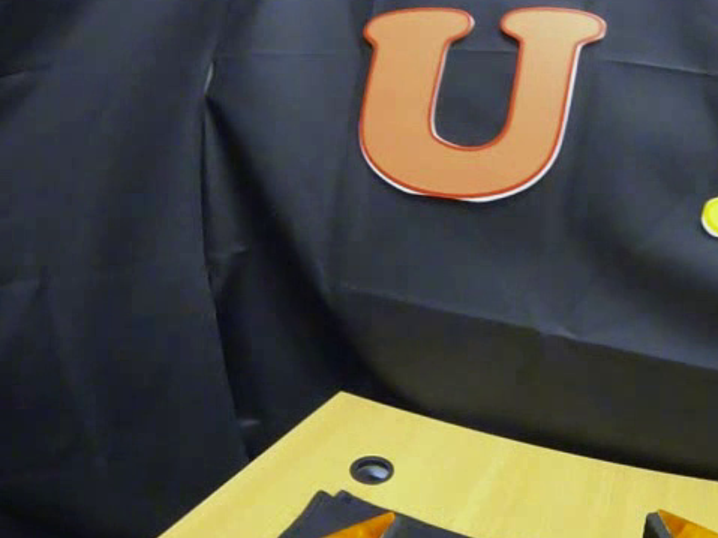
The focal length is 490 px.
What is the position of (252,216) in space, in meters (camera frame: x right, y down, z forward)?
(-0.178, -0.098, 0.773)

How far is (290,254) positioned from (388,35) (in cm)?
39.3

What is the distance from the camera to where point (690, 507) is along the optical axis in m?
0.42

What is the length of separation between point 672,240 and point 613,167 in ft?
0.39

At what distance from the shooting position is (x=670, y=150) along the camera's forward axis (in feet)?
1.44

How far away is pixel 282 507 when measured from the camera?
0.50 m

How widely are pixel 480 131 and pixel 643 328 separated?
0.35 metres

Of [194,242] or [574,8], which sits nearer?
[574,8]

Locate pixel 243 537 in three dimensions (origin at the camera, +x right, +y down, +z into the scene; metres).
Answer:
(-0.157, 0.317, 0.450)

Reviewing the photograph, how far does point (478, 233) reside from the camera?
1.930 ft

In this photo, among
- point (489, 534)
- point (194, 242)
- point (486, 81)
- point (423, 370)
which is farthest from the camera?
point (194, 242)

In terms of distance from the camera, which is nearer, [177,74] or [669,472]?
[669,472]

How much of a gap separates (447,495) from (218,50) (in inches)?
32.92

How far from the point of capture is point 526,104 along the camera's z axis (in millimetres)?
528

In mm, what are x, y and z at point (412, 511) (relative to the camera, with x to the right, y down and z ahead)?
(44, 316, 491)

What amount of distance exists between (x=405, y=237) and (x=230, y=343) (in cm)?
41.3

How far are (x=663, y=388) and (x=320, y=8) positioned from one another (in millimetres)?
800

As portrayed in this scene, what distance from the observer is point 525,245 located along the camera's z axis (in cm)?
55.8

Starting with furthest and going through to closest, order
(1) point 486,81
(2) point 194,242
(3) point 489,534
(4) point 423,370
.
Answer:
(2) point 194,242 > (4) point 423,370 > (1) point 486,81 > (3) point 489,534

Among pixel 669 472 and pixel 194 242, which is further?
pixel 194 242

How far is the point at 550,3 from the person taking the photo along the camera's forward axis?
491mm

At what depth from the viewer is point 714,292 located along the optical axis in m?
0.43

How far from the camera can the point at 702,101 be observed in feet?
1.34
